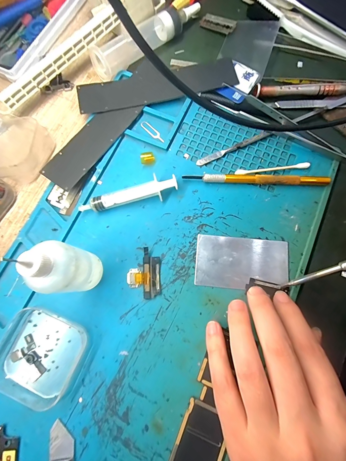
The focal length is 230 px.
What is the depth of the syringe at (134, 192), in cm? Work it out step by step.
Opposite edges: (83, 205), (177, 189)
Actual size across the line of sight ≈ 9.0 cm
Size in the image = sqrt((177 - 83)^2 + (205 - 189)^2) = 95 px
Depth = focal length * actual size / size in the image = 230 * 9.0 / 95 = 21.8 cm
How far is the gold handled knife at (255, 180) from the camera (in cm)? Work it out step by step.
Opposite edges: (182, 177), (330, 181)
Actual size across the line of sight ≈ 14.1 cm
Size in the image = sqrt((330 - 182)^2 + (181 - 177)^2) = 148 px
Depth = focal length * actual size / size in the image = 230 * 14.1 / 148 = 21.9 cm
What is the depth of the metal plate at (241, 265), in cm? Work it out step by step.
Opposite edges: (195, 260), (288, 267)
Actual size across the line of sight ≈ 8.2 cm
Size in the image = sqrt((288 - 195)^2 + (267 - 260)^2) = 93 px
Depth = focal length * actual size / size in the image = 230 * 8.2 / 93 = 20.3 cm
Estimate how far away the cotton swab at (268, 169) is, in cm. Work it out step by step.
Opposite edges: (234, 173), (310, 165)
Actual size across the line of sight ≈ 7.4 cm
Size in the image = sqrt((310 - 234)^2 + (173 - 165)^2) = 76 px
Depth = focal length * actual size / size in the image = 230 * 7.4 / 76 = 22.4 cm
